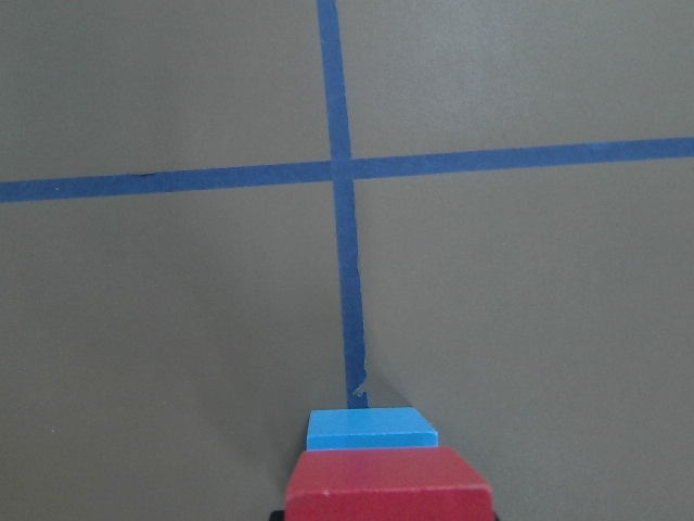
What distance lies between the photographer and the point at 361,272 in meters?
0.239

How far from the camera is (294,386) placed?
0.234m

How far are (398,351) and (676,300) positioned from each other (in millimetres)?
135

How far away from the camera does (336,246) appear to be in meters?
0.240

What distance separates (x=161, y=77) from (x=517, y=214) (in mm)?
185

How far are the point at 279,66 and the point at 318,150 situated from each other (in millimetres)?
46

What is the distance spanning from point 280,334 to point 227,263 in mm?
42

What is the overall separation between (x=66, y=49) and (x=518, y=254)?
24.2 centimetres

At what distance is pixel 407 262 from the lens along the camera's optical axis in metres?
0.240

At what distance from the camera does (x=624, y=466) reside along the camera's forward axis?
23.3 cm

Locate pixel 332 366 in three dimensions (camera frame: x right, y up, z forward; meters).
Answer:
(-0.007, -0.048, 0.235)

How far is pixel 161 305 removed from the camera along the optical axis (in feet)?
0.776

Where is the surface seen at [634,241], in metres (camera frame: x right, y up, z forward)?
(0.138, 0.010, 0.242)

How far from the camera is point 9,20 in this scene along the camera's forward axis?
24.7 cm

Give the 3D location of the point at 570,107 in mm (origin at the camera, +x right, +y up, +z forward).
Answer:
(110, 76, 247)

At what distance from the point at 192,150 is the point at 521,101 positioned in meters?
0.162

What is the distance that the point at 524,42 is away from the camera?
24.9 centimetres

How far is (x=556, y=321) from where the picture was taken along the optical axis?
0.781 ft
